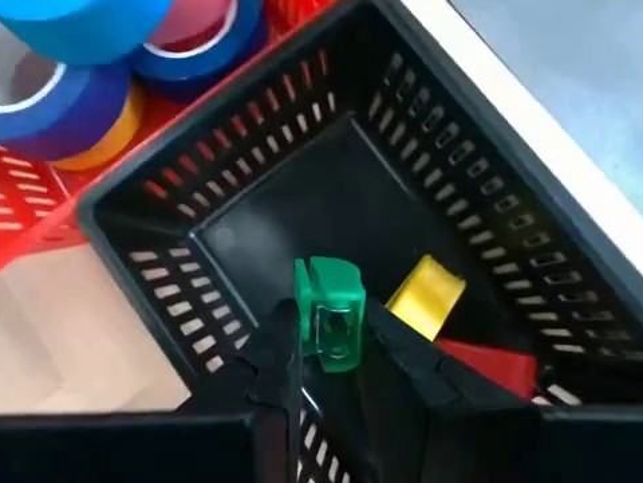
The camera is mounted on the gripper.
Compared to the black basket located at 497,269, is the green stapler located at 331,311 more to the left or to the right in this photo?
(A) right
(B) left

B

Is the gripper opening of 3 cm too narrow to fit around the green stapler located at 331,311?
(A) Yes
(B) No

B

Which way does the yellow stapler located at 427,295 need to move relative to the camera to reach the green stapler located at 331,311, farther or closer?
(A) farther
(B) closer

B

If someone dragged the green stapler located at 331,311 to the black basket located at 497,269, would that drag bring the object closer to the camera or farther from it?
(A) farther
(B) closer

A

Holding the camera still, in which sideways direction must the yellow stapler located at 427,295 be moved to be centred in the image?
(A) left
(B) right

A

